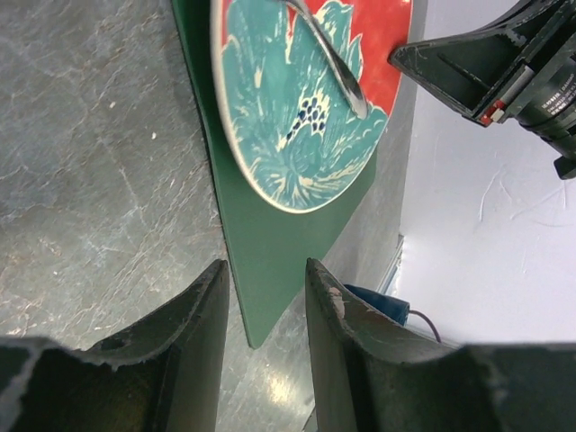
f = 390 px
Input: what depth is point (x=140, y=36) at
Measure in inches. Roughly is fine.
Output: 6 in
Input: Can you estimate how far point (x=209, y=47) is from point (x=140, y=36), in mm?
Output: 42 mm
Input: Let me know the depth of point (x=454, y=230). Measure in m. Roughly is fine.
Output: 0.78 m
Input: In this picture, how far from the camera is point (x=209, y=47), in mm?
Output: 191 mm
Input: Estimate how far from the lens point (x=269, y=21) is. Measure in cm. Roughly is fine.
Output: 21 cm
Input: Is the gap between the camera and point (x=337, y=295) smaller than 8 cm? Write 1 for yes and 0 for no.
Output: 0
